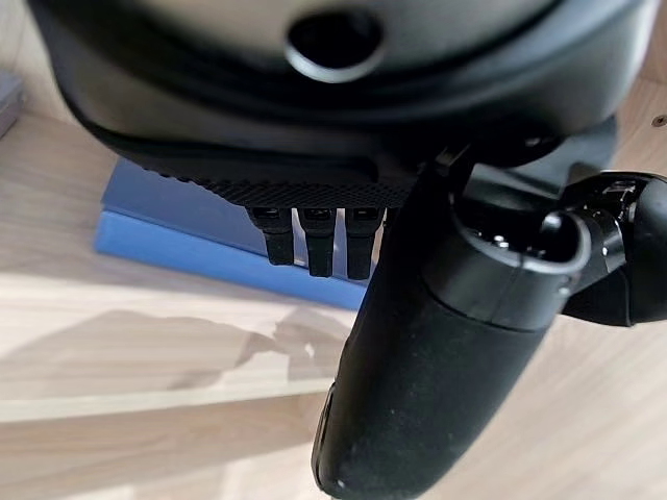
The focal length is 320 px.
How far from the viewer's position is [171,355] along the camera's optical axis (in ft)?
0.718

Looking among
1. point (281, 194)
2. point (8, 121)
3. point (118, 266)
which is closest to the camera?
point (281, 194)

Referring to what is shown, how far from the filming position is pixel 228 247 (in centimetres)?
27.6

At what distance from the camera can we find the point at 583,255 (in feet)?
0.184

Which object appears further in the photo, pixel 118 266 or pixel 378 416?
pixel 118 266

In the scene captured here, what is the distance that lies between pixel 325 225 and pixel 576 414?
40.4cm

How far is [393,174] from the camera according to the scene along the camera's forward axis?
0.215 ft

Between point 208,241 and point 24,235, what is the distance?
0.124 meters

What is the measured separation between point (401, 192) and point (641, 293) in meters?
0.147

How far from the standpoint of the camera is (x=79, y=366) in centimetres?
18.5

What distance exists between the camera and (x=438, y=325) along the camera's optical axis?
6.2 cm

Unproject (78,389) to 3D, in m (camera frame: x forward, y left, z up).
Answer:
(0.176, 0.152, -0.071)

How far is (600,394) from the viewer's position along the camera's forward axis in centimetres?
35.2

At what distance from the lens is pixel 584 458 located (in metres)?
0.359

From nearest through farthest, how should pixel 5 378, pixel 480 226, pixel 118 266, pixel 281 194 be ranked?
pixel 480 226 < pixel 281 194 < pixel 5 378 < pixel 118 266

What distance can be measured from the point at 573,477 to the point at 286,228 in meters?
0.452

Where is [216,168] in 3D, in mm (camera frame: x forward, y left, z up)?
(65, 27, 19)

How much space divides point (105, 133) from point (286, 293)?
279mm

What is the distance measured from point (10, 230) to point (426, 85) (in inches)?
12.19

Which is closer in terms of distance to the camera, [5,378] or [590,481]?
[5,378]

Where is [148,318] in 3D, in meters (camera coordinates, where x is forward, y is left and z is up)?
(0.230, 0.145, -0.041)

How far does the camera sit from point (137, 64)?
0.045 meters
